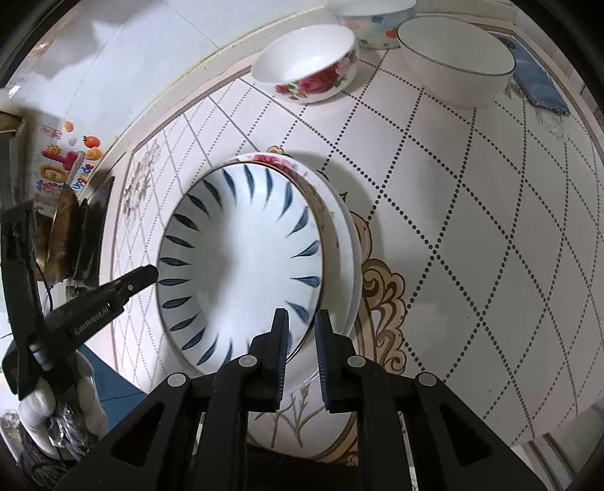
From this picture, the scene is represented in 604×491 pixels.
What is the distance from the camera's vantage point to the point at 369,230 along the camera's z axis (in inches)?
6.81

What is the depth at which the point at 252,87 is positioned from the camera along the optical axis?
26.3cm

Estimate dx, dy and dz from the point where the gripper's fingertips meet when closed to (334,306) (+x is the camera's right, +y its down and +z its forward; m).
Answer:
(0.019, -0.008, 0.003)

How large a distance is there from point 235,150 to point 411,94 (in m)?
0.20

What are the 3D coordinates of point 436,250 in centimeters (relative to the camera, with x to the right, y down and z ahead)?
(9.9, -0.4, 14.9)

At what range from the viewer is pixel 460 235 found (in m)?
0.14

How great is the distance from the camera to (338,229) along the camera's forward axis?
0.458 feet

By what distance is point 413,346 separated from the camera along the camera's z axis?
5.75 inches

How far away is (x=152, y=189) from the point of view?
327 mm

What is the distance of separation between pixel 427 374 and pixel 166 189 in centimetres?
37.4

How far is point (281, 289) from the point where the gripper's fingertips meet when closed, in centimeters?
4.7

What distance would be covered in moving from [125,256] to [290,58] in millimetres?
425

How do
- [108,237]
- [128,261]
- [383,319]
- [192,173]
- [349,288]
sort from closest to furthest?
[349,288], [383,319], [192,173], [128,261], [108,237]

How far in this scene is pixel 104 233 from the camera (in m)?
0.43

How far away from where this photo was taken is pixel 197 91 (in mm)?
329

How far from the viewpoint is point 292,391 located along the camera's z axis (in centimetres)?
13.4

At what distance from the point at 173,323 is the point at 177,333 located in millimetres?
11

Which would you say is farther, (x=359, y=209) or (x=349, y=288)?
(x=359, y=209)

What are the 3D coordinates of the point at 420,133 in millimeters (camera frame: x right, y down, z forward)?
(104, -108, 163)

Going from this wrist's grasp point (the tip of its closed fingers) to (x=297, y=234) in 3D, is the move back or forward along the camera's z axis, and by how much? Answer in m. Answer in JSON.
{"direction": "forward", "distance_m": 0.036}

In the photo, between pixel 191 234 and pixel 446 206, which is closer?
pixel 446 206

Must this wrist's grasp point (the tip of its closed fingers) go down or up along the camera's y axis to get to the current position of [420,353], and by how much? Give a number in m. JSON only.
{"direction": "down", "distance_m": 0.034}

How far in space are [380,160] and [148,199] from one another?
360 millimetres

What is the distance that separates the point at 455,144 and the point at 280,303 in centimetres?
19.7

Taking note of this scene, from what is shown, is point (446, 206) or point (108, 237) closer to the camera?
point (446, 206)

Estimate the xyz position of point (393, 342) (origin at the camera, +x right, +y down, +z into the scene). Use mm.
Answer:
(68, 63, 153)

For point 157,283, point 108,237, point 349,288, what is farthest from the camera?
point 108,237
